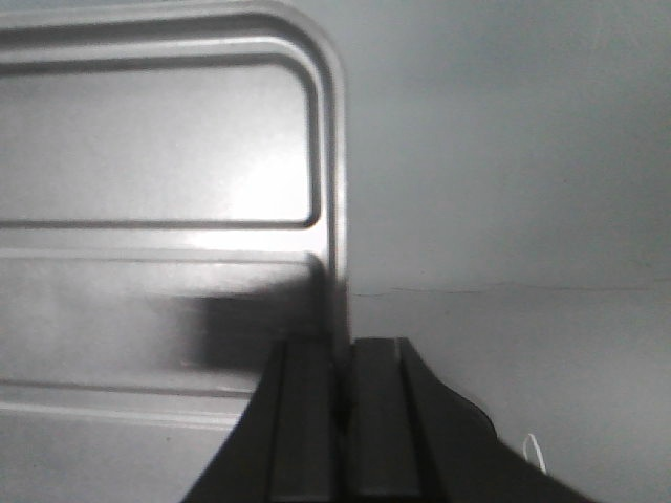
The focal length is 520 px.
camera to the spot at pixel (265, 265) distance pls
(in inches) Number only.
5.1
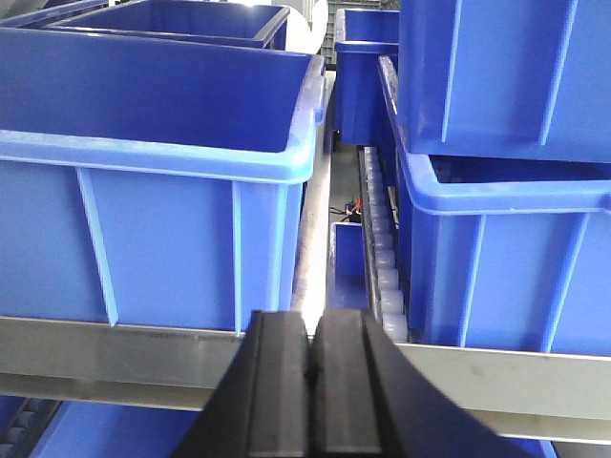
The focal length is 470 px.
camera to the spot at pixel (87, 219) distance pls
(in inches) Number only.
12.7
